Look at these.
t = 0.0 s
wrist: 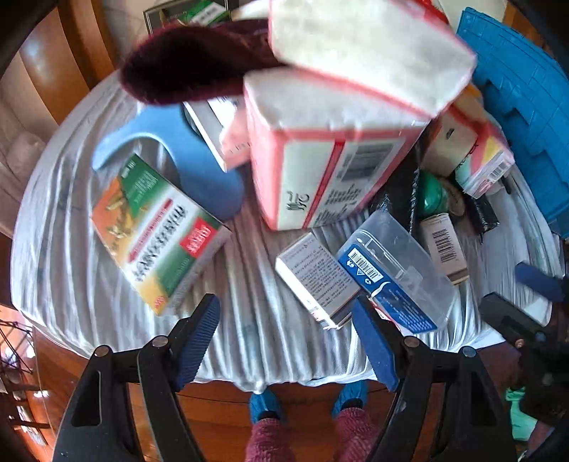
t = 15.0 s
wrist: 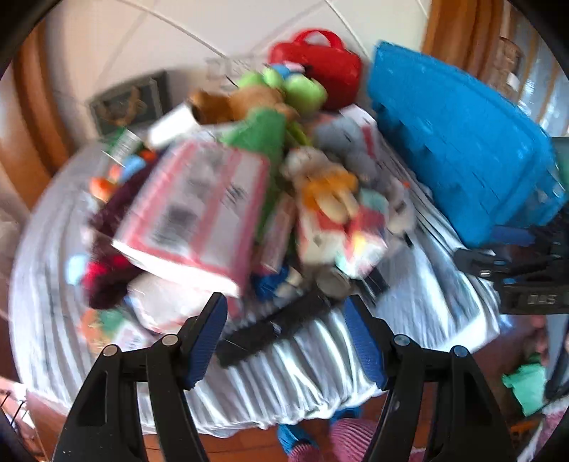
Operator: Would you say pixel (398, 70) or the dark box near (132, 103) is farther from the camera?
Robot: the dark box near (132, 103)
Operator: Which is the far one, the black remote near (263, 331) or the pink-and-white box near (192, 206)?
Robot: the black remote
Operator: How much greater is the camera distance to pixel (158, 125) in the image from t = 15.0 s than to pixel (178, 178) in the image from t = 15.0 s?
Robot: roughly 5.3 inches
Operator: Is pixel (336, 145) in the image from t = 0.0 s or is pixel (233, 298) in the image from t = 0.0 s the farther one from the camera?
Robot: pixel (233, 298) in the image from t = 0.0 s
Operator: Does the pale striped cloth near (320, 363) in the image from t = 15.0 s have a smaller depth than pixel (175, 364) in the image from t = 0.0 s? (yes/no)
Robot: no
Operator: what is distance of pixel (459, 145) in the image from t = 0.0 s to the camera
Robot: roughly 5.6 inches
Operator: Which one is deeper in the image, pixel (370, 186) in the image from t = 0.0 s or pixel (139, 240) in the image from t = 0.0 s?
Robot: pixel (139, 240) in the image from t = 0.0 s
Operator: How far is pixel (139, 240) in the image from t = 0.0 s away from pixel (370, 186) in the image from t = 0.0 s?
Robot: roughly 6.9 inches
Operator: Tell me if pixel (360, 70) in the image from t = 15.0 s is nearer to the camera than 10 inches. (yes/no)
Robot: no
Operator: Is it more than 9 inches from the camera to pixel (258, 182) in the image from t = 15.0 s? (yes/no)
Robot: no
